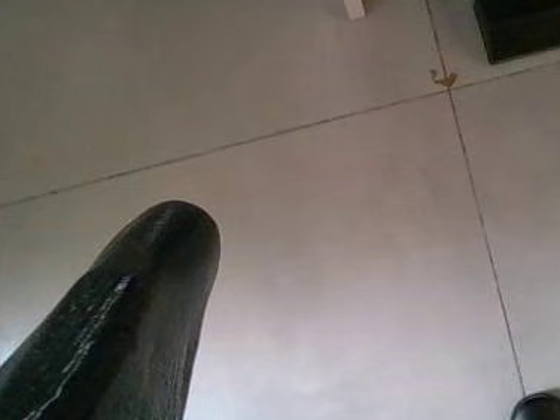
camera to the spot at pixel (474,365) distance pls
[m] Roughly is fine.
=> About 0.61 m.
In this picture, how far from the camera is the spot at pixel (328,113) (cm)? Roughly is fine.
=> The camera is 66 cm from the spot at pixel (328,113).
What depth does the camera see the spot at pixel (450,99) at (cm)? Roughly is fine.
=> Around 63 cm.
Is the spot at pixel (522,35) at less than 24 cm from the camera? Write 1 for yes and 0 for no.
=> 0
